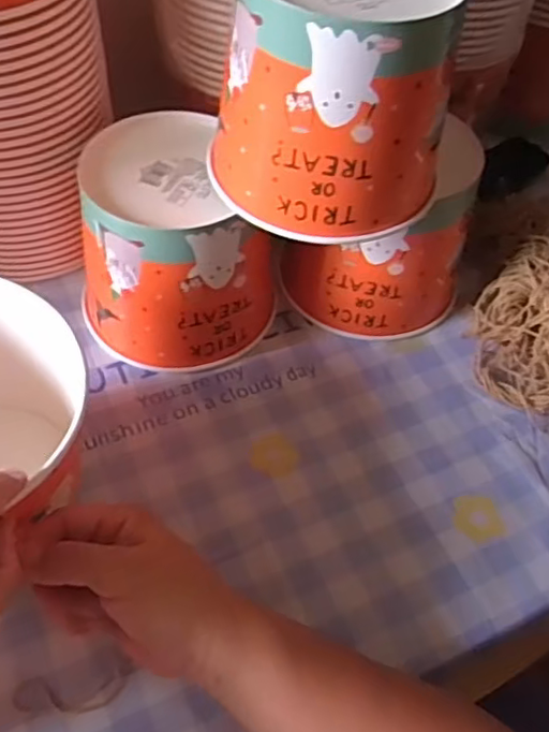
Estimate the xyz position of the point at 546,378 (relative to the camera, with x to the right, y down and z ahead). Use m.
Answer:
(0.219, 0.010, 0.542)

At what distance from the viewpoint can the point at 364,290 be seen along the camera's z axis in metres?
0.53

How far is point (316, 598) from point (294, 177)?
0.27 metres

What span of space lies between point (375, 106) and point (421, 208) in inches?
4.40

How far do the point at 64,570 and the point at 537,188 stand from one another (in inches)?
23.59

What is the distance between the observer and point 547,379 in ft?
1.78

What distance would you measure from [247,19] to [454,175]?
0.19 m

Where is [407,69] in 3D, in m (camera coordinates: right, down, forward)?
(0.073, -0.162, 0.366)

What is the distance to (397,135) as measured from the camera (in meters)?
0.39

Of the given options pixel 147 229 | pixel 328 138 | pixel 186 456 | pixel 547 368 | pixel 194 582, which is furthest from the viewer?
pixel 547 368

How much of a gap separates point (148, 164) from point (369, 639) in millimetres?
358

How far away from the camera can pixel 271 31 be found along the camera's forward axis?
1.180ft

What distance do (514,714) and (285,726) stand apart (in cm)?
35.6

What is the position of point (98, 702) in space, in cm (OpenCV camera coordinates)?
(-10.2, 19.4, 39.3)

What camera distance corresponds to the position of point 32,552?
33.9cm

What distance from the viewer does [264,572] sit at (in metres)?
0.44

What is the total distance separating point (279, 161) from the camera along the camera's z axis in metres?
0.40

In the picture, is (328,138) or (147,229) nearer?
(328,138)

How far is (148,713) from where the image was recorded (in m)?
0.39

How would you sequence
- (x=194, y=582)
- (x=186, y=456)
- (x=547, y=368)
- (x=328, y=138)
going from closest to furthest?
(x=194, y=582), (x=328, y=138), (x=186, y=456), (x=547, y=368)

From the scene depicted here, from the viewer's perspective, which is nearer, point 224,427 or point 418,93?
point 418,93

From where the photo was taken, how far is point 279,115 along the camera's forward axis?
0.38m
